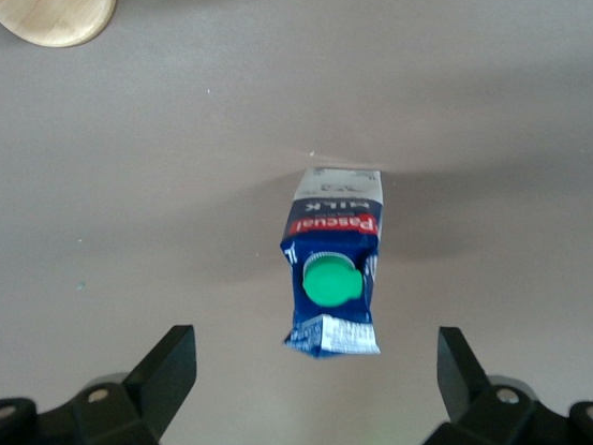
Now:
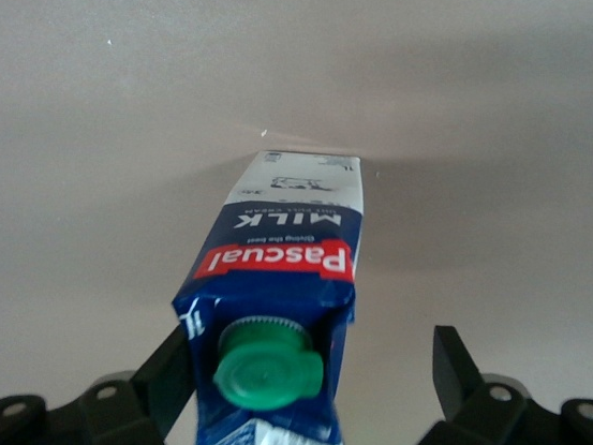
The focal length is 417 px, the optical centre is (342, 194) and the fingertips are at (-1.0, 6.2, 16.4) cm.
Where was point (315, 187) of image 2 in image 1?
[350, 189]
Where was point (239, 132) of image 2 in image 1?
[293, 154]
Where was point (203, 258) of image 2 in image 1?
[291, 224]
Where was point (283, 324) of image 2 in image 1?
[339, 256]
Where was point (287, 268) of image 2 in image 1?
[340, 228]
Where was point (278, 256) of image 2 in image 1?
[334, 222]
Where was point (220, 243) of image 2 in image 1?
[299, 218]
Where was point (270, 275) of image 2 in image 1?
[331, 231]
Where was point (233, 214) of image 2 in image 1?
[302, 204]
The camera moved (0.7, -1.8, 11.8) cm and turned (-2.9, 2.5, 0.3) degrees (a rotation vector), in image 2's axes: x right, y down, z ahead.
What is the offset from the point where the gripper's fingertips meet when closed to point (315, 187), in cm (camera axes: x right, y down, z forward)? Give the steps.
In image 1: (350, 189)
Lens distortion: small
Without the rotation = (350, 189) rotated by (2.9, -2.5, -0.3) degrees = (332, 168)
Disparity in y = 168 - 187 = -19 px
Pixels from centre = 168 - 194 = -26 px
Depth = (focal length * move down - pixels from centre * move ahead) / disparity = (417 * (-1.8) - (-26) * 11.8) / (-19) = (-750.6 - (-306.8)) / (-19) = -443.8 / (-19) = 23.4 cm
Right of the camera = (x - centre x) * depth / focal length = (315 - 342) * 23.4 / 417 = -1.5 cm
Down from the camera = (y - centre y) * depth / focal length = (187 - 194) * 23.4 / 417 = -0.4 cm
From the fingertips = (right, down, depth) - fingertips = (-1.5, -0.4, 23.4) - (-1.0, 6.2, 16.4) = (-0.5, -6.6, 7.0) cm
Is that point where the fingertips would close? no
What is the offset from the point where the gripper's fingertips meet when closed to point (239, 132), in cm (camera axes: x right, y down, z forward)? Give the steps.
In image 1: (293, 154)
Lens distortion: small
Without the rotation = (293, 154) rotated by (2.9, -2.5, -0.3) degrees = (274, 133)
Disparity in x = 274 - 239 = 35 px
Pixels from centre = 274 - 342 = -68 px
Depth = (focal length * move right - pixels from centre * move ahead) / disparity = (417 * 0.7 - (-68) * 11.8) / 35 = (291.9 - (-802.4)) / 35 = 1094.3 / 35 = 31.3 cm
Right of the camera = (x - centre x) * depth / focal length = (239 - 342) * 31.3 / 417 = -7.7 cm
Down from the camera = (y - centre y) * depth / focal length = (132 - 194) * 31.3 / 417 = -4.7 cm
From the fingertips = (right, down, depth) - fingertips = (-7.7, -4.7, 31.3) - (-1.0, 6.2, 16.4) = (-6.7, -10.9, 14.9) cm
Is that point where the fingertips would close? no
